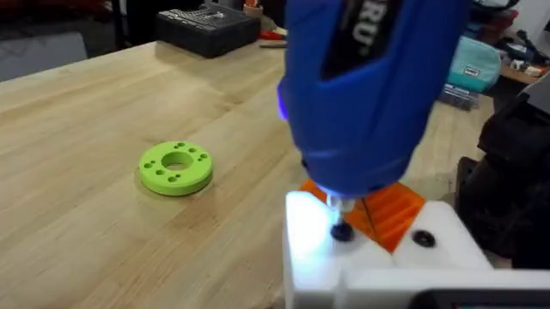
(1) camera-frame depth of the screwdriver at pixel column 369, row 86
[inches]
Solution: approximately 4 inches
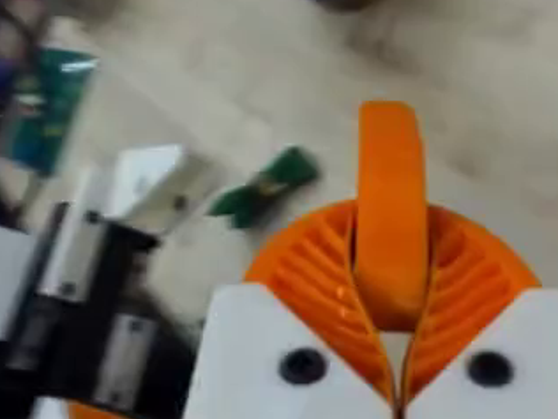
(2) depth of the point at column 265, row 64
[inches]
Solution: approximately 24 inches
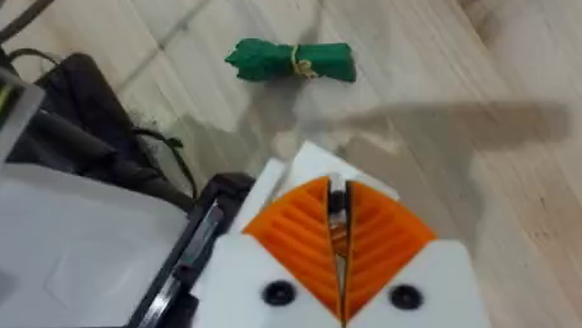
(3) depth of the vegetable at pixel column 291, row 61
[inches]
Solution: approximately 14 inches
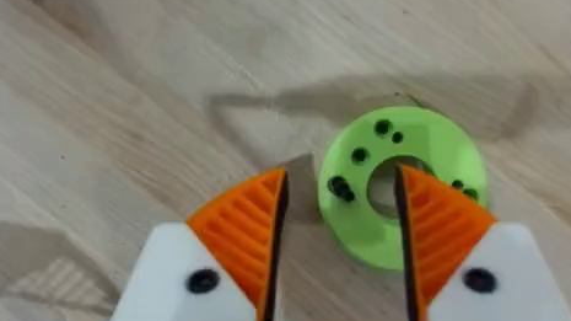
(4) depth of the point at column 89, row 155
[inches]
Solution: approximately 11 inches
